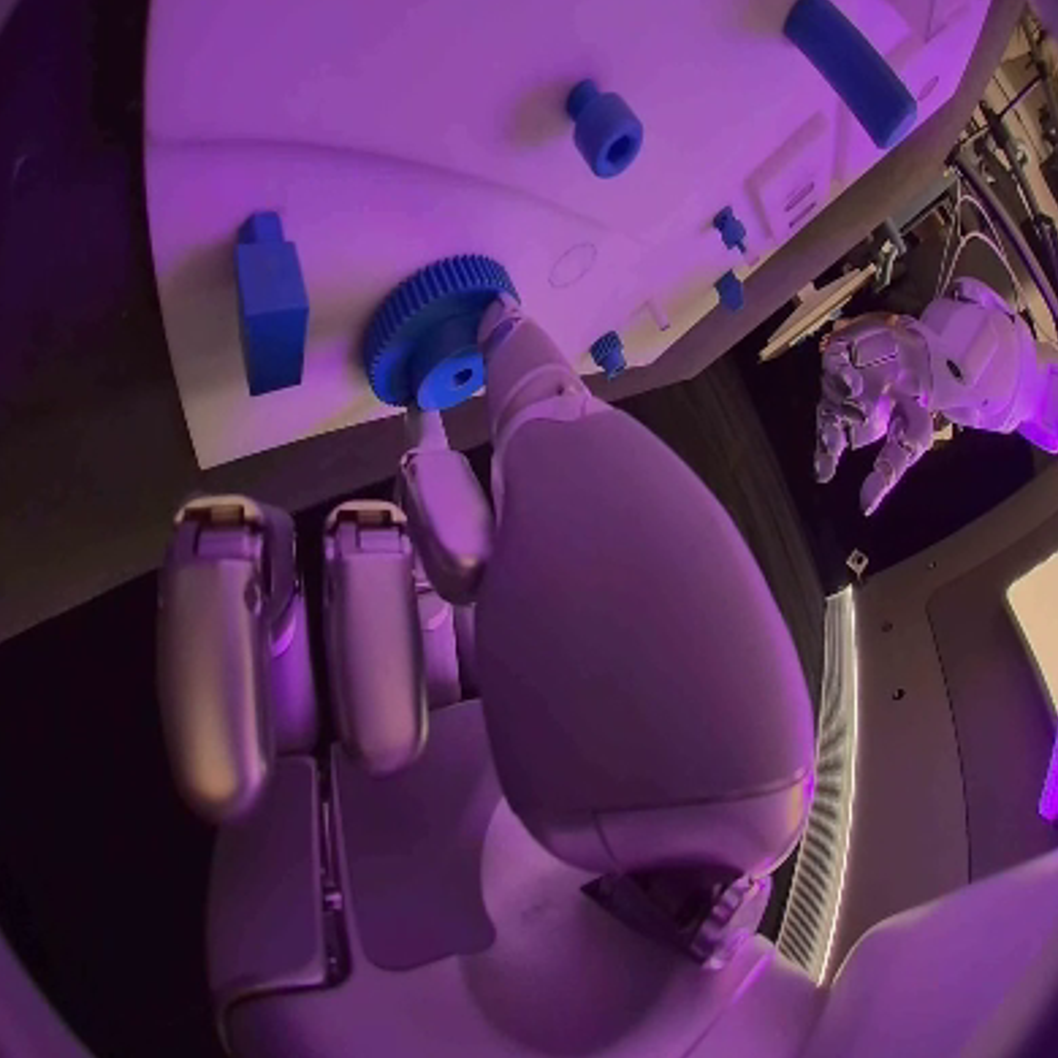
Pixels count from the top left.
If the robot pushed the blue block near (272, 297) sideways toward the toothed gear, would it push to the right or left, as seen by the camera?
(A) right (B) left
A
With sorted(objs, key=lambda o: o.x), would the blue block near (272, 297) appear before or after a detection at the image's centre column?
(A) before (B) after
A
Suppose someone stood far beyond both objects, looking straight back toward the camera. Which would be farther from them, the toothed gear or the blue block near (272, 297)?
(A) the toothed gear (B) the blue block
B
Suppose the blue block near (272, 297) were placed in the toothed gear's spot. Would it appear smaller in the camera image than it does now?
(A) no (B) yes
B
